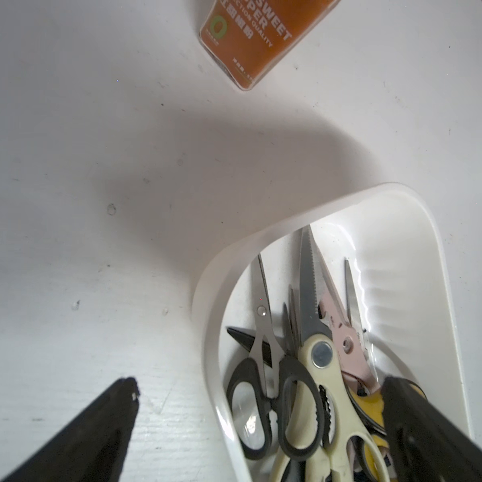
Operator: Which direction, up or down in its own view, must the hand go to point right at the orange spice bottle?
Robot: Shift up, then it points at the orange spice bottle.
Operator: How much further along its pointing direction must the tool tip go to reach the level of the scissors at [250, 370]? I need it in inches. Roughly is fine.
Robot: Still 2 inches.
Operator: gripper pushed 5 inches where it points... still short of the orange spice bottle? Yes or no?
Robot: No
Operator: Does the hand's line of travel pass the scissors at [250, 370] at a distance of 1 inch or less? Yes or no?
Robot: No
